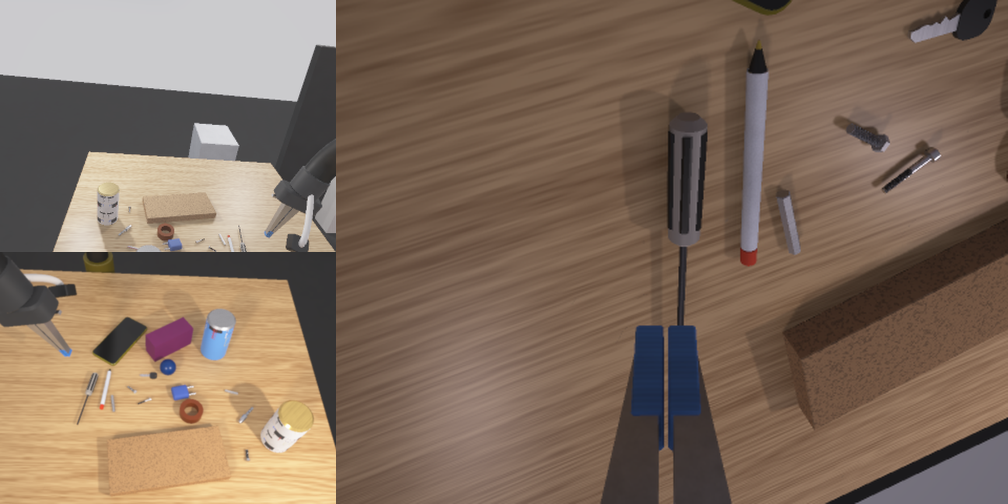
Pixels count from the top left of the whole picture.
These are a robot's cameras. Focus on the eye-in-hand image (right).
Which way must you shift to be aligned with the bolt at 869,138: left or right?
Right, as far as I can tell.

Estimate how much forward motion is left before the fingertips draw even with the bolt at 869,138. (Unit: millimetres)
It's 130 mm.

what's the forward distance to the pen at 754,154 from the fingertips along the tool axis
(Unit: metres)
Something like 0.108 m.

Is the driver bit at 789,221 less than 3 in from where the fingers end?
No

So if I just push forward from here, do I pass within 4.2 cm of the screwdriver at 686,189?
Yes

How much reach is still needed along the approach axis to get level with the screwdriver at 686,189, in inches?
3.5 in forward.

